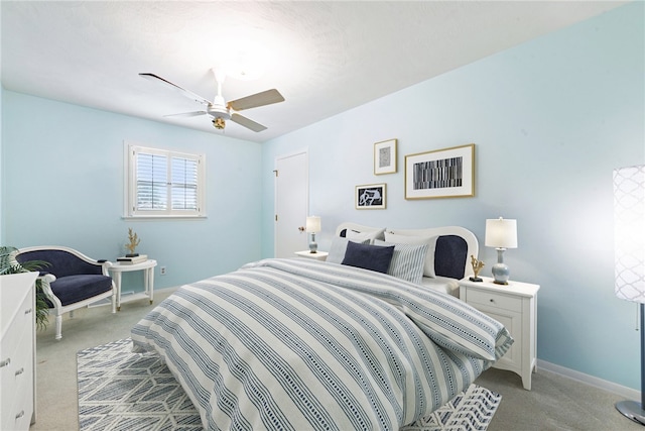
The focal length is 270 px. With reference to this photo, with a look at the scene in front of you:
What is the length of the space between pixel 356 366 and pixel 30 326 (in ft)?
6.11

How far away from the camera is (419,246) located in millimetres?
2506

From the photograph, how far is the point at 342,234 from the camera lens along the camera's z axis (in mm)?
3688

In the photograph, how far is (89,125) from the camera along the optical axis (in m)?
3.61

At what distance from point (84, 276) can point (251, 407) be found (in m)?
3.25

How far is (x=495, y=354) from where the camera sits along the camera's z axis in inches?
57.1

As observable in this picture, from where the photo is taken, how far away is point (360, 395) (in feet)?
3.36

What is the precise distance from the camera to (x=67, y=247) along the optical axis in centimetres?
337

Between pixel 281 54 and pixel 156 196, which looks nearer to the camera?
pixel 281 54

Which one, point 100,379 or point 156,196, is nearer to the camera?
point 100,379

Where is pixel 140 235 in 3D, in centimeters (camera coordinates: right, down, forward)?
(-268, 30, 404)

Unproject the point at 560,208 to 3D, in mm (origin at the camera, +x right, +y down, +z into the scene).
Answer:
(1881, -56, 2160)

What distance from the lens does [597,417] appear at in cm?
167

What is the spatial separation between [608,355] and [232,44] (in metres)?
3.68

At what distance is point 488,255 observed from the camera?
253 centimetres

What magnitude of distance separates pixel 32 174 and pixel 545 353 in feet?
18.5

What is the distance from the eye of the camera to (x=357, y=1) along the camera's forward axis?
1.83 m

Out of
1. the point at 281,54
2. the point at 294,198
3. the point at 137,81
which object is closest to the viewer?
the point at 281,54

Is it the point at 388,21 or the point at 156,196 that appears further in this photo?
the point at 156,196

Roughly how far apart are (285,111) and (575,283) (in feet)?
11.6

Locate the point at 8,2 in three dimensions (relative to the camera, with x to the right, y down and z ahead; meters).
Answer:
(-2.09, -1.42, 1.83)

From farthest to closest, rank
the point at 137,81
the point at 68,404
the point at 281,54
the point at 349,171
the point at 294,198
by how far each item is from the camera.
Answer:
the point at 294,198
the point at 349,171
the point at 137,81
the point at 281,54
the point at 68,404

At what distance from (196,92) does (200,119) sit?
988mm
